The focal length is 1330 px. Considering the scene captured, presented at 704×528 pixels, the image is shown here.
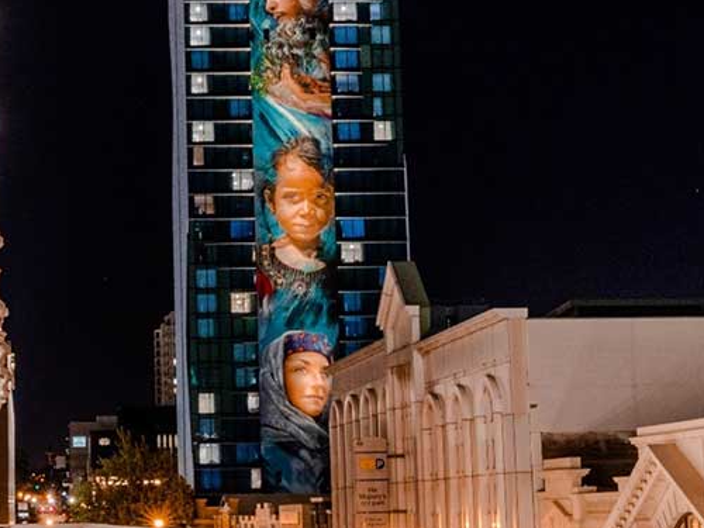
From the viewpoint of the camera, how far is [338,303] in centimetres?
7823

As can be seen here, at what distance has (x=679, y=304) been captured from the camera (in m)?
47.4

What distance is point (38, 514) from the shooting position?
74257 mm

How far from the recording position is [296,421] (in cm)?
7596

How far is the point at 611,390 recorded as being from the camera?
1443 inches

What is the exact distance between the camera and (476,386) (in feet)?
123

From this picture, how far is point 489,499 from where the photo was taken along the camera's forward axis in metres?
36.1

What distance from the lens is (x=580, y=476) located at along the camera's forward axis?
33749mm

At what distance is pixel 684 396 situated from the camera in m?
37.6
